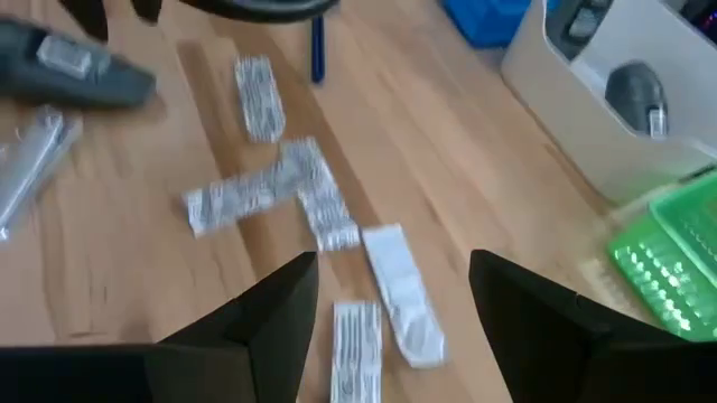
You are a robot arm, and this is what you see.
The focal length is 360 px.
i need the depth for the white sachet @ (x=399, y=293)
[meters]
0.226 m.
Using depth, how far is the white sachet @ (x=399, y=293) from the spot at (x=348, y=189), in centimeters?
About 8.0 cm apart.
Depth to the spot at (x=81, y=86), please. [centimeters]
22.5 cm, roughly.
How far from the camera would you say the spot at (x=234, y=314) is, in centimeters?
6.7 cm.
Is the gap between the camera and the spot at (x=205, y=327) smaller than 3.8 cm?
No
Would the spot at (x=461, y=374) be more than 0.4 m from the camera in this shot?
No
